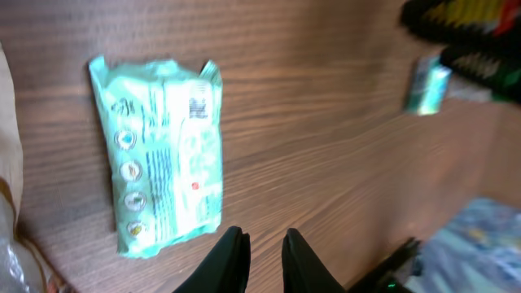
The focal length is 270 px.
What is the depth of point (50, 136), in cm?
14.8
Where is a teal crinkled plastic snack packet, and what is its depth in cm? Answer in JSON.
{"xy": [158, 100], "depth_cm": 16.0}
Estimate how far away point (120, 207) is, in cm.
16.1
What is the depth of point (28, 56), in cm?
13.4
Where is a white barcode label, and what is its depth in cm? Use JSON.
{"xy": [199, 102], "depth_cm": 17.5}
